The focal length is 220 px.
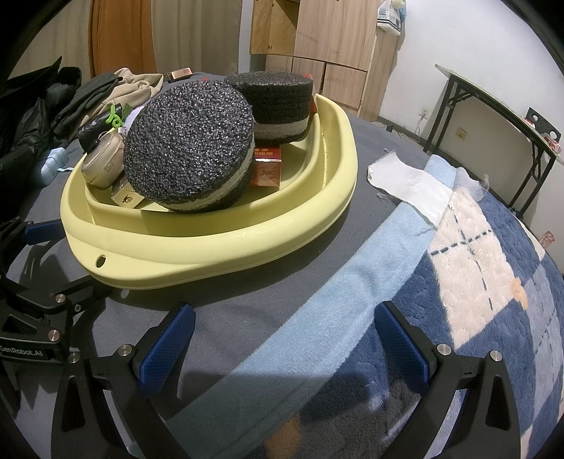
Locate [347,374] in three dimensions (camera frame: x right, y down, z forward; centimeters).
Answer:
(3.2, 6.3, 9.0)

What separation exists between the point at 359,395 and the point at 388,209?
13.1 cm

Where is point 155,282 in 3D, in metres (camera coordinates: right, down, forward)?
(-0.054, 0.017, 0.084)

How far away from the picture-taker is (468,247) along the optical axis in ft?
0.437

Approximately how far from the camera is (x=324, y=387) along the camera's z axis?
8.5cm

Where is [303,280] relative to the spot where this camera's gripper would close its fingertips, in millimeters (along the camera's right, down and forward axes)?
(11, -16, -9)

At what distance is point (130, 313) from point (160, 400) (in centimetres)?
5.1

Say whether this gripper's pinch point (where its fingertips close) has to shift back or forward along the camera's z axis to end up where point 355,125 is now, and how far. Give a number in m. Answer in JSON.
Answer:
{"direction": "forward", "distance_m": 0.128}

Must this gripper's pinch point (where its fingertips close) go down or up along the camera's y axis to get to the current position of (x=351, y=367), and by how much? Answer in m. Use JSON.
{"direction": "down", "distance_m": 0.024}

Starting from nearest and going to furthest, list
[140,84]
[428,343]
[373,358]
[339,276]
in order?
[428,343]
[373,358]
[339,276]
[140,84]

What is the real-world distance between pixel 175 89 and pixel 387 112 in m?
2.030

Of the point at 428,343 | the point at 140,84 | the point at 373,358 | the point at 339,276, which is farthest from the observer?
the point at 140,84

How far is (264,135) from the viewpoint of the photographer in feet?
0.426

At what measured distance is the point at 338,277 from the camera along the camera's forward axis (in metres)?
0.120

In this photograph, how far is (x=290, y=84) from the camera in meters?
0.103

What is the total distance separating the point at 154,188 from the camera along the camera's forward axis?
0.266ft

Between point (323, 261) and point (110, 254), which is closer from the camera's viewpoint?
point (110, 254)

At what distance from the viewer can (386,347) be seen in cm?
9.3

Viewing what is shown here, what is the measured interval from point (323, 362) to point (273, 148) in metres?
0.129

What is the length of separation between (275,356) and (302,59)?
6.407 ft

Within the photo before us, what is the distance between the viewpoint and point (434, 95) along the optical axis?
110.5 cm

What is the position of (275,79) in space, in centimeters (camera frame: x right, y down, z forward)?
(-0.4, -10.0, 10.8)

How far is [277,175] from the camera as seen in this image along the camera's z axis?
0.441 feet

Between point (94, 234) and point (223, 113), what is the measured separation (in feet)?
0.291

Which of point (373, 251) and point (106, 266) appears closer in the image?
point (106, 266)

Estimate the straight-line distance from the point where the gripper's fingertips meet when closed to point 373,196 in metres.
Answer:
0.111

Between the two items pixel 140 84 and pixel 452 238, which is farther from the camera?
pixel 140 84
